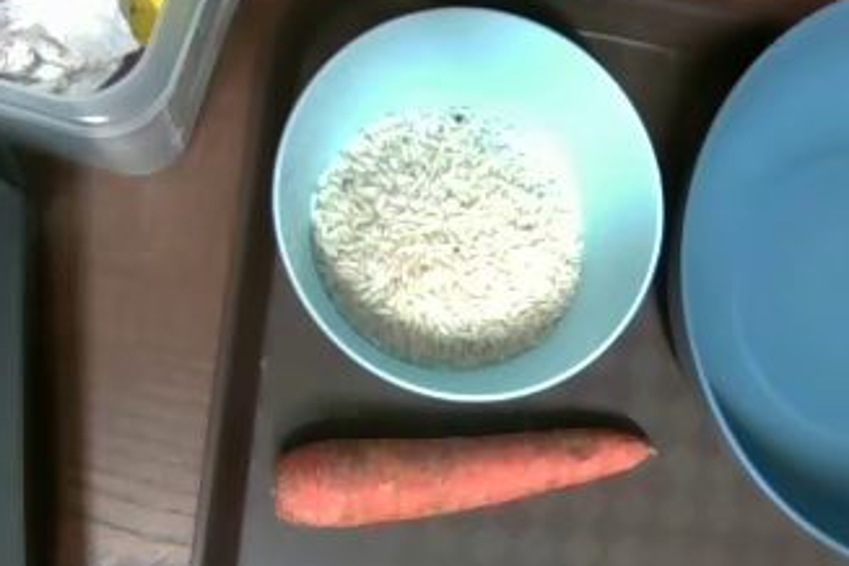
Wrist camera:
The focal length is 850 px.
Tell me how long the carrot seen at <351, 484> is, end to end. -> 118 millimetres end to end.
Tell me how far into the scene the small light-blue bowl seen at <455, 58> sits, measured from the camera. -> Somewhere near 275 millimetres.
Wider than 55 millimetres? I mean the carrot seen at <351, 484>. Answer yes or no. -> No
